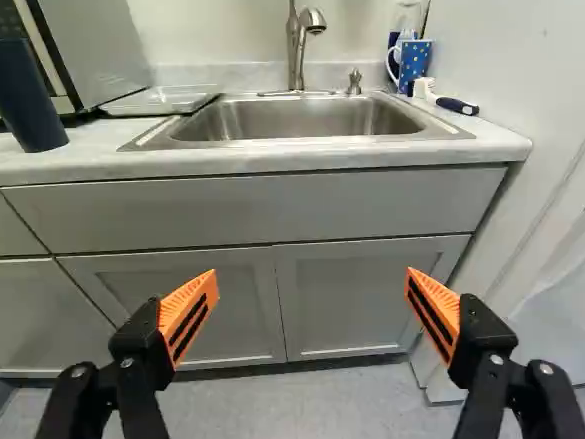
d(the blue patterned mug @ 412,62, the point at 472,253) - 0.58 meters
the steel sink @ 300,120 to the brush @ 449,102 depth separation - 0.24 meters
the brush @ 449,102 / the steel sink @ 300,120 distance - 0.44 meters
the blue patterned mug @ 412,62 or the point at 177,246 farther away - The blue patterned mug @ 412,62
